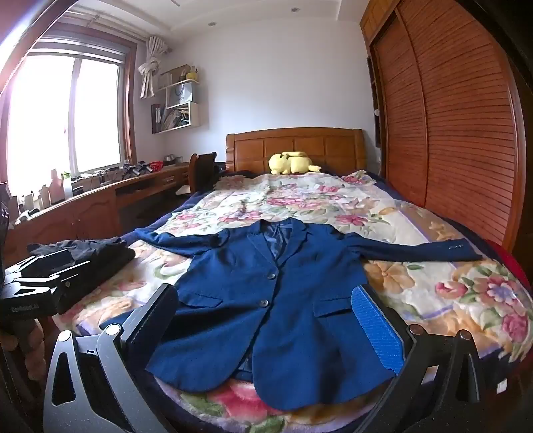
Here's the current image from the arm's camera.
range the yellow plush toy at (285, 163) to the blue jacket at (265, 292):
5 ft
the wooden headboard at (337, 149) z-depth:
6 ft
